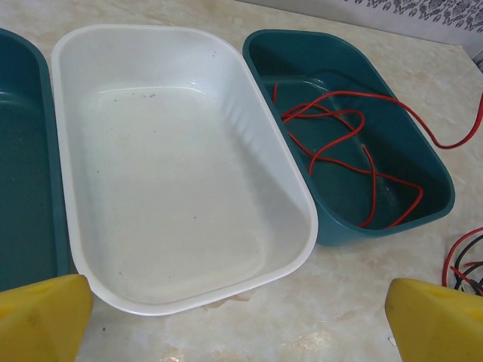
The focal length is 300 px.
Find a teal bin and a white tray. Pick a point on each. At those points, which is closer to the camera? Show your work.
Teal bin: pixel (311, 64), depth ~ 37.8 cm
White tray: pixel (190, 205), depth ~ 26.3 cm
Depths: 26.3 < 37.8
Closer: white tray
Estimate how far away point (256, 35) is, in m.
0.312
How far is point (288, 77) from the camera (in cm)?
38.2
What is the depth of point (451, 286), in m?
0.302
